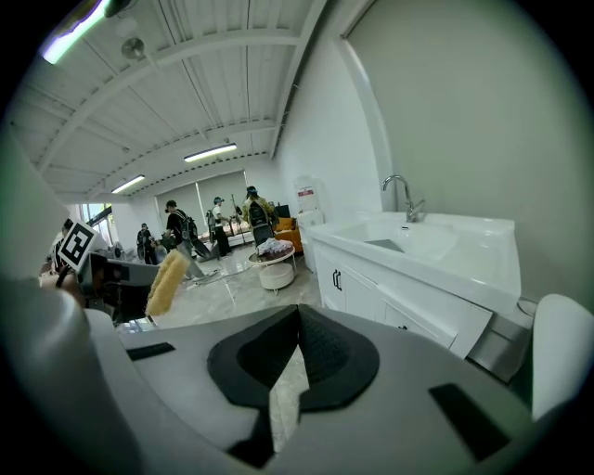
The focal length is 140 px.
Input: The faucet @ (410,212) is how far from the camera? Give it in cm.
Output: 64 centimeters
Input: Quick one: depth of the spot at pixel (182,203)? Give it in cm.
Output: 381 centimeters
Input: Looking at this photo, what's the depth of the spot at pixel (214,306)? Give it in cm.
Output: 162 centimeters
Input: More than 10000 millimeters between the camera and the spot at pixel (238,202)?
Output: no
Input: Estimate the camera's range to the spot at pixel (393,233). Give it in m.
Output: 0.74 meters
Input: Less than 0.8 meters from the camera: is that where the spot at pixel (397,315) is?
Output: yes
